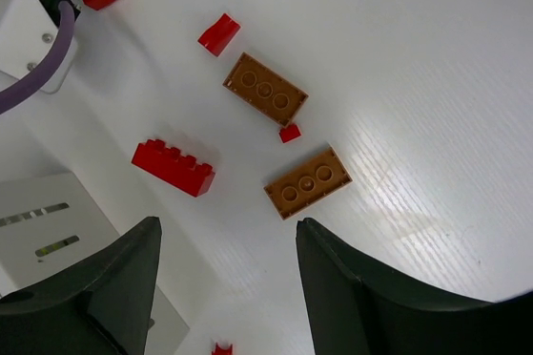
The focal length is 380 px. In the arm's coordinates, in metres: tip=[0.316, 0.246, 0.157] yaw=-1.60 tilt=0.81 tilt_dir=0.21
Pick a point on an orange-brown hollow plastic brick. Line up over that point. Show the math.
Orange-brown hollow plastic brick: pixel (250, 80)
Going straight down, the gripper lands at: (278, 181)
Error right in the image ≈ -0.022 m
Error up in the image ≈ 0.083 m
Image right, in the arm's axes = (cos(yaw), sin(yaw)) = (cos(-1.60), sin(-1.60)) = (-0.029, -1.000)
Image up, in the arm's axes = (-sin(yaw), cos(yaw)) = (1.000, -0.029)
Move = error right * image right + error up * image up = -0.022 * (-0.029, -1.000) + 0.083 * (1.000, -0.029) = (0.084, 0.020) m
Target = tip + move = (0.316, 0.246) + (0.084, 0.020) = (0.400, 0.266) m
Distance to move = sqrt(0.084^2 + 0.020^2) = 0.086 m
Lined up before the move (within 0.02 m)? 0.086 >= 0.02, so no
